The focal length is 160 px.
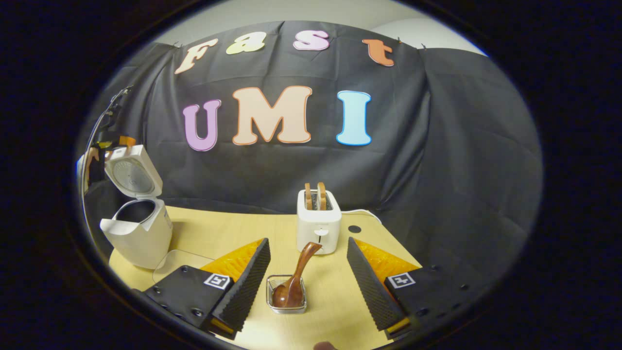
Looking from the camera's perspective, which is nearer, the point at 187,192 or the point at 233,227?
the point at 233,227

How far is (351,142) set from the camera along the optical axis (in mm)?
704

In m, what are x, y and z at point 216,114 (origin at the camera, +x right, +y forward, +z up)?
(-0.467, 0.610, 0.359)

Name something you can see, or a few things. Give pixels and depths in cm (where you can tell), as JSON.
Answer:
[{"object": "counter", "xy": [252, 233], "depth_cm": 52.3}, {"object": "wooden spoon", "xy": [294, 279], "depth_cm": 23.6}, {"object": "rice cooker", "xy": [138, 233]}, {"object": "chopstick holder", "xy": [286, 307]}, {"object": "white toaster", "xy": [319, 227], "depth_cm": 39.6}]

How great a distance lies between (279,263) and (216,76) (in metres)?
1.00

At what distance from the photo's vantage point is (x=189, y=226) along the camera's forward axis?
1.559ft

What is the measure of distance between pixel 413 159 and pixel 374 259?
81.9 cm

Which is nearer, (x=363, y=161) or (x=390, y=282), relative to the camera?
(x=390, y=282)

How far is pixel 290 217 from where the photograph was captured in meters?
0.66

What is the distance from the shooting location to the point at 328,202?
0.51 meters

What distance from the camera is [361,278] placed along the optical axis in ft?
0.30

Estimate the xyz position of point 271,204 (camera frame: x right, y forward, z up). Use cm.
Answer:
(-20.0, 76.9, -15.1)

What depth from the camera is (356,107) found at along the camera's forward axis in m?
0.67

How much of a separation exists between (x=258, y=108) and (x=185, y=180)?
60.7cm

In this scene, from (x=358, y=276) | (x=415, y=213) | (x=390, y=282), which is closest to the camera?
(x=390, y=282)

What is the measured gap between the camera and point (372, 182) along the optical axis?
737mm

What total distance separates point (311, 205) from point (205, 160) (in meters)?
0.61

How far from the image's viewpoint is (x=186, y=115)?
57.2 centimetres
